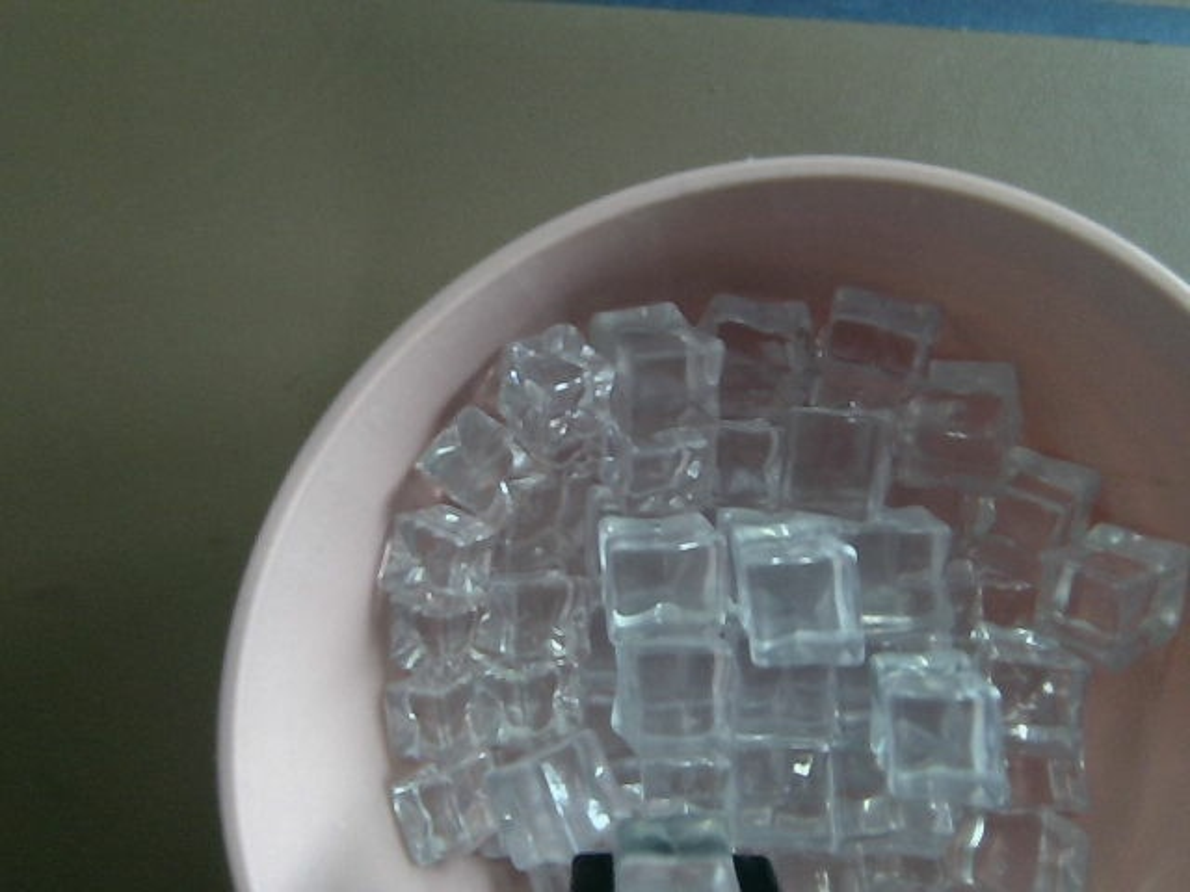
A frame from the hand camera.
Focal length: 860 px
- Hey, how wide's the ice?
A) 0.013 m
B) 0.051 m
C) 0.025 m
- C
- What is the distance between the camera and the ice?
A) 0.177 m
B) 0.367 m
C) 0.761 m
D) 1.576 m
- A
